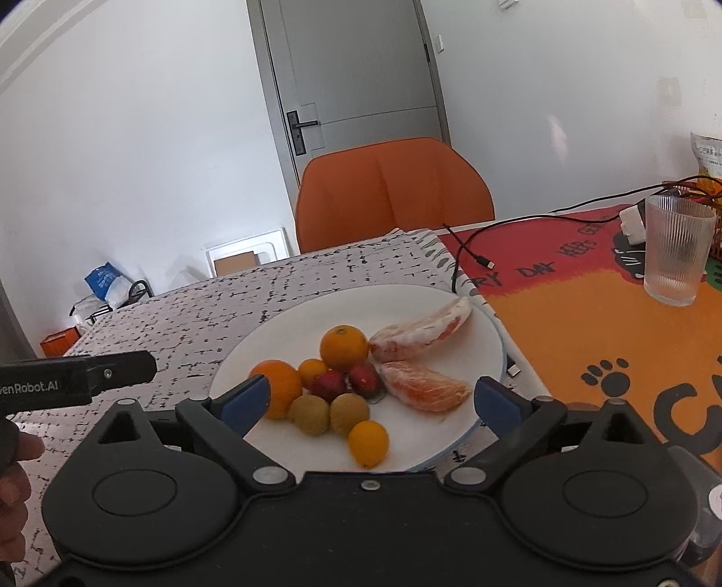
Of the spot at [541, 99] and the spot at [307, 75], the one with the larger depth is the spot at [307, 75].
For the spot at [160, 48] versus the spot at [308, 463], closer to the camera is the spot at [308, 463].
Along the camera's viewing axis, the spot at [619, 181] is 57.6 centimetres out.
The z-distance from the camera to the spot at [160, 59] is 119.1 centimetres.
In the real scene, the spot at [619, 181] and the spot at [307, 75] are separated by 144.9 centimetres, point to point.
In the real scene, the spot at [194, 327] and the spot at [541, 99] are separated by 100.8 centimetres, point to point.
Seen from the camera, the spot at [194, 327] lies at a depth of 38.6 centimetres.
